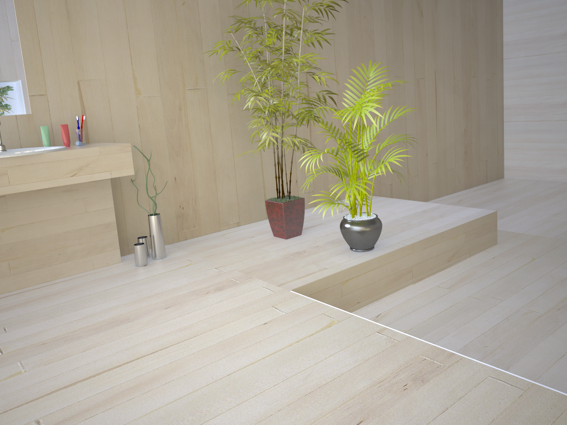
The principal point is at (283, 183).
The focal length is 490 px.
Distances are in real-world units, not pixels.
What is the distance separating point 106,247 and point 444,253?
2221mm

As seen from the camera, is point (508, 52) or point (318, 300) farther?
point (508, 52)

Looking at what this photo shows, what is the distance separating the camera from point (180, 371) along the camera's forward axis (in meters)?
1.77

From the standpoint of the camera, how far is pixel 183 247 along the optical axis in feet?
11.2

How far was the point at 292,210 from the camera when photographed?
3.37 meters

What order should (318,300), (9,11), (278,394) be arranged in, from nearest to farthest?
(278,394) < (318,300) < (9,11)

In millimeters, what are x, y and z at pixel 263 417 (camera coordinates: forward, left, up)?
(1468, 59, -702)

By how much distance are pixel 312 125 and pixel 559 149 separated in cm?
352

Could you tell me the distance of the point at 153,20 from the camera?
3312 mm

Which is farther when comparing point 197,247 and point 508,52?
point 508,52

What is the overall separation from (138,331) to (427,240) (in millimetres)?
1909

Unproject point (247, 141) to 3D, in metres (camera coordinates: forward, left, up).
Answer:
(3.87, 0.28, 0.33)

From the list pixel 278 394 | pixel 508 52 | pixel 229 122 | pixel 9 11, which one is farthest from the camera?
pixel 508 52

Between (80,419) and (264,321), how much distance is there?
82cm

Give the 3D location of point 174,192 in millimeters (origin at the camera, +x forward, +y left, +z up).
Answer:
(3504, 778, -70)

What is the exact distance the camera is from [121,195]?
10.7 feet

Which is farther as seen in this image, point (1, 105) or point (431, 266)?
point (431, 266)

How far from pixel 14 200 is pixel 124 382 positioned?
1.51m

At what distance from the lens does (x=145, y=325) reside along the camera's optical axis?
2183 millimetres

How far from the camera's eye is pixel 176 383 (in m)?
1.69

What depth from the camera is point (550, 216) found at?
14.6 ft

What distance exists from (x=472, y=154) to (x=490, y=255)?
2.75m

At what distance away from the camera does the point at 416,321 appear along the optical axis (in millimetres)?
2590
